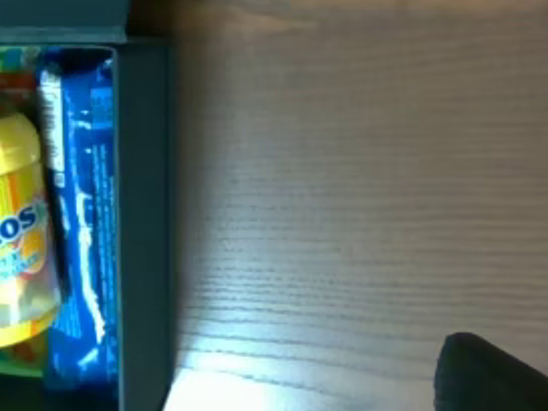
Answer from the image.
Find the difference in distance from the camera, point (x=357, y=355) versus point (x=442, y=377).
~230 mm
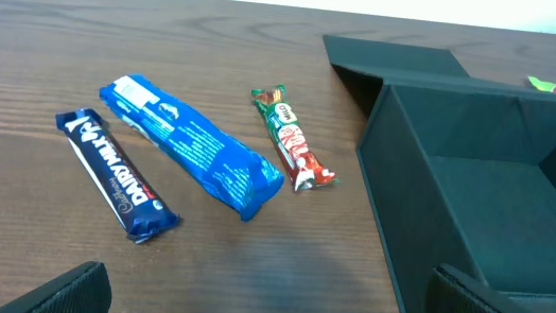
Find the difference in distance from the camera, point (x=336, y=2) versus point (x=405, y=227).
~342 mm
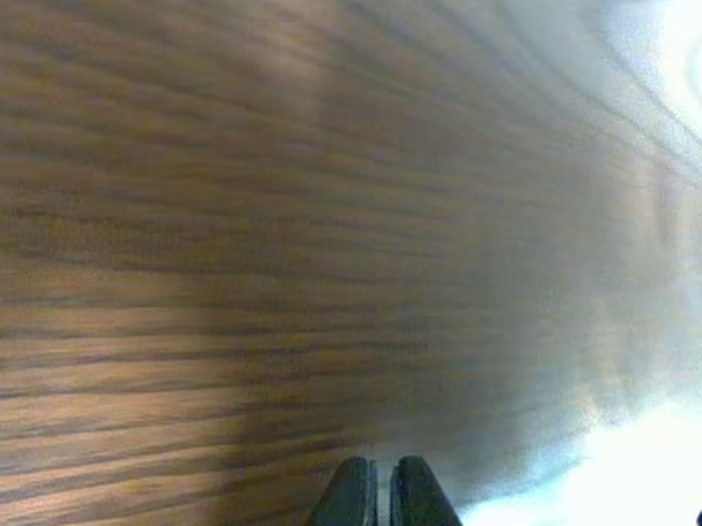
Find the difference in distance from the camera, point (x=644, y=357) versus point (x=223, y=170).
~207 mm
